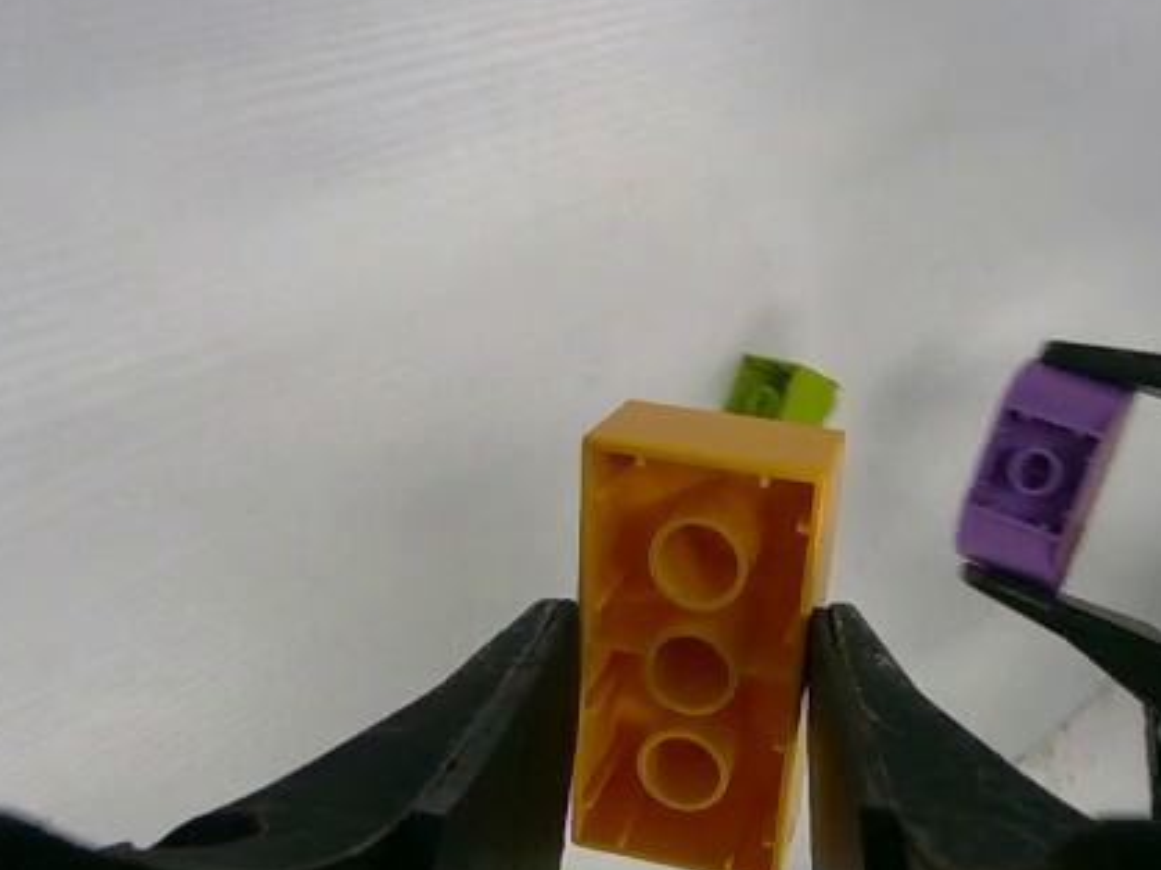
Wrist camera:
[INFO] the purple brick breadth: 0.033 m
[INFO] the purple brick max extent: 0.057 m
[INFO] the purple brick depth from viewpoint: 0.299 m
